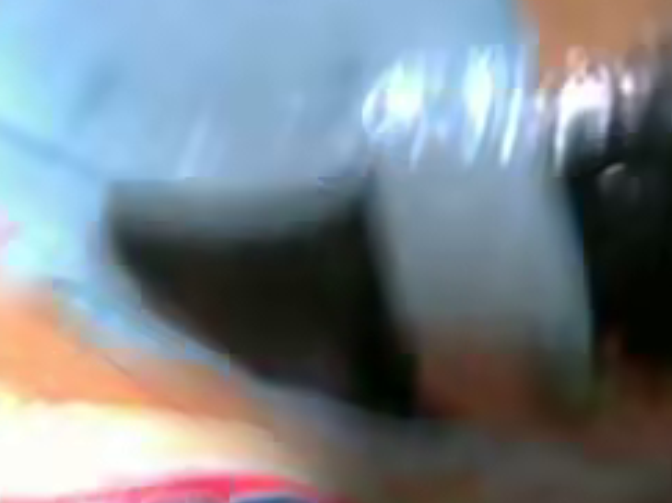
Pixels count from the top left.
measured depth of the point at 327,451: 0.100 m
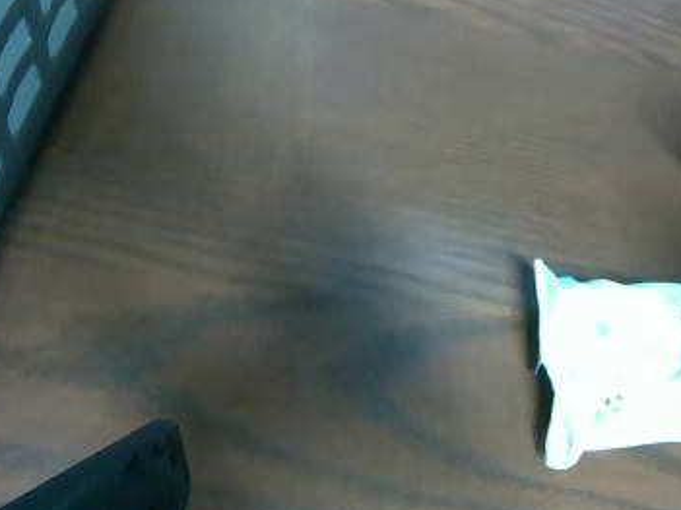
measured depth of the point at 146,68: 0.311 m
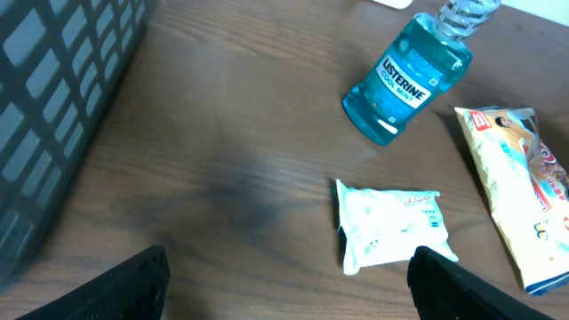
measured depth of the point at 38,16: 0.130 m
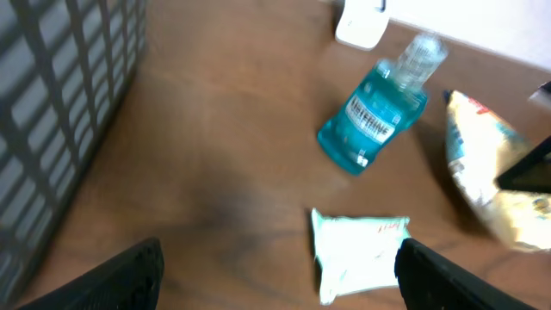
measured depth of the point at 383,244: 0.287 m
